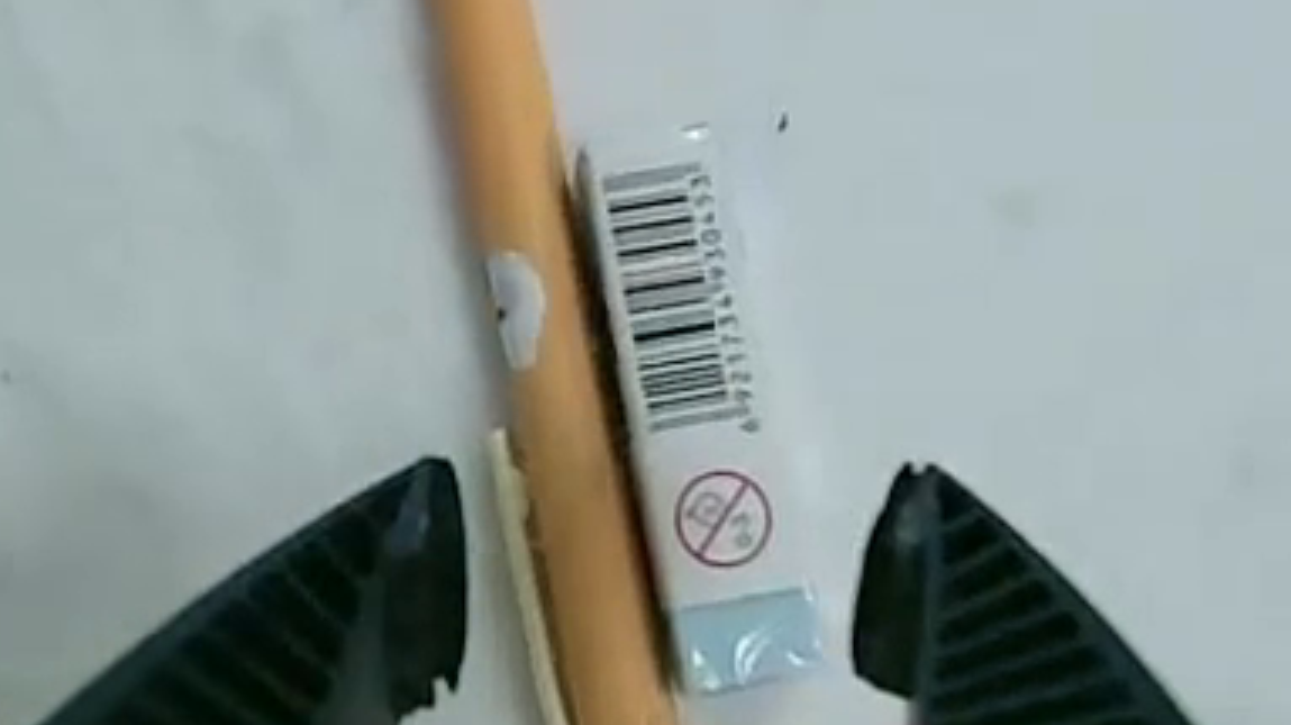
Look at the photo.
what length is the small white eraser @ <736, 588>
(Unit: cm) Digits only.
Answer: 6.2
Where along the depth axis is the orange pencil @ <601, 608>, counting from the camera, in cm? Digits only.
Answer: 16.8
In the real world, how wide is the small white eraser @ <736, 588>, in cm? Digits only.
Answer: 1.6
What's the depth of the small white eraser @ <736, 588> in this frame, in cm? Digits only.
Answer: 16.4
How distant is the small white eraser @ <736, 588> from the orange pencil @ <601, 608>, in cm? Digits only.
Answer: 1.5
